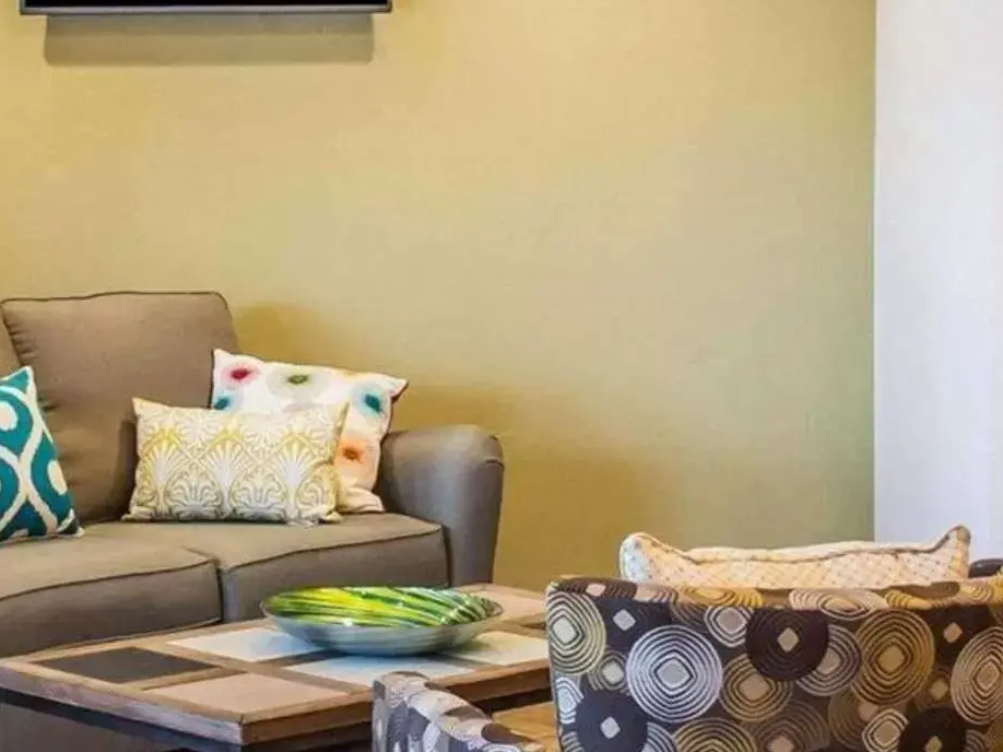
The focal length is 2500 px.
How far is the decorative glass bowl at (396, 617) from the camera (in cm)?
400.4
